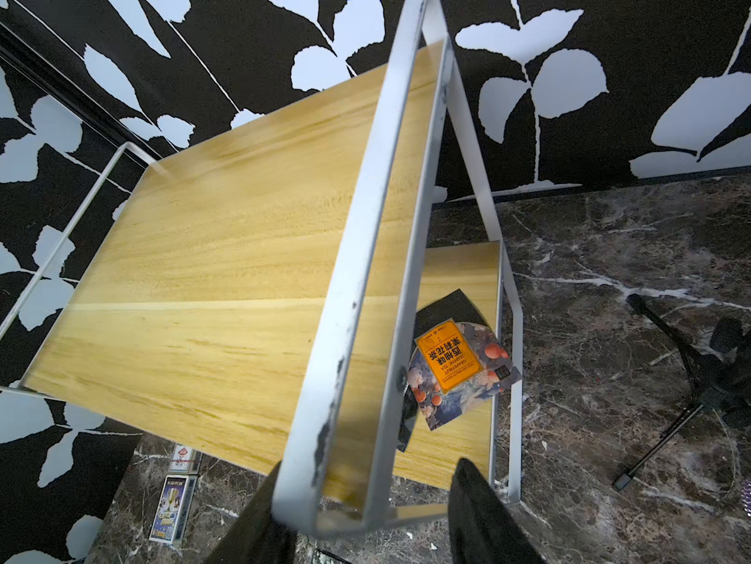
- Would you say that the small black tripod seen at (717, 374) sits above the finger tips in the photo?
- Yes
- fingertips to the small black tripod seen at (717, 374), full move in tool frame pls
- 27.3 cm right, 7.9 cm down, 13.4 cm forward
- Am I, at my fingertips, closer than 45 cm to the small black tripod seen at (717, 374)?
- Yes
